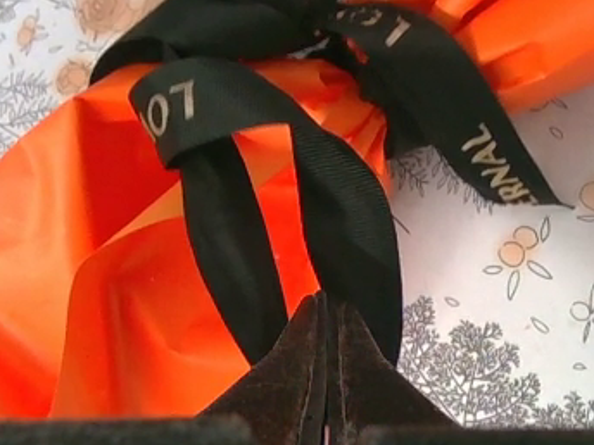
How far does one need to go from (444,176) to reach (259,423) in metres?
0.196

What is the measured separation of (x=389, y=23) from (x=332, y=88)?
0.030 m

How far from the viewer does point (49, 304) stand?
0.217 metres

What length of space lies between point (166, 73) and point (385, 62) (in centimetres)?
6.6

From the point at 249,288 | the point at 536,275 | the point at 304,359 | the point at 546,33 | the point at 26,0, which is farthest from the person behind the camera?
the point at 26,0

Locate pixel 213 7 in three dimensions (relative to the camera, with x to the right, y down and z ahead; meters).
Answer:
(-0.025, -0.064, 0.203)

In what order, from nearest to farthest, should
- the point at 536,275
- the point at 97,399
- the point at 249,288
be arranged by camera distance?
the point at 249,288
the point at 97,399
the point at 536,275

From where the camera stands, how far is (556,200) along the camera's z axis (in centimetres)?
23.8

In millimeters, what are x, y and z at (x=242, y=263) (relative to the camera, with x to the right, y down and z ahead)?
(-12, 9, 155)

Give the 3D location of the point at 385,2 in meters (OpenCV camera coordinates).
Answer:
(0.028, -0.069, 0.211)

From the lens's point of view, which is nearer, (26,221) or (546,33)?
(546,33)

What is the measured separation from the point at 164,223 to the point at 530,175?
11.8cm

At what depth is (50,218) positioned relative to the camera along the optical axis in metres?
0.215

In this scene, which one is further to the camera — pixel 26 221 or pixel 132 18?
pixel 132 18

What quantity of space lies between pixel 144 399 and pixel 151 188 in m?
0.068

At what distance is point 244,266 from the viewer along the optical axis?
6.10 inches

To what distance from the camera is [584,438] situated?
1.31 inches

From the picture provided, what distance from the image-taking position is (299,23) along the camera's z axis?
20.6 centimetres

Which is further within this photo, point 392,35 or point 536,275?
point 536,275

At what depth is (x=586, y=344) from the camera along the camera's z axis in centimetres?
23.2

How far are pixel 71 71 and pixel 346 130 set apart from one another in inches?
7.85

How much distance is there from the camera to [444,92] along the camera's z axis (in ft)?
0.648

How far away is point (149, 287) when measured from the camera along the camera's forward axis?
219 mm
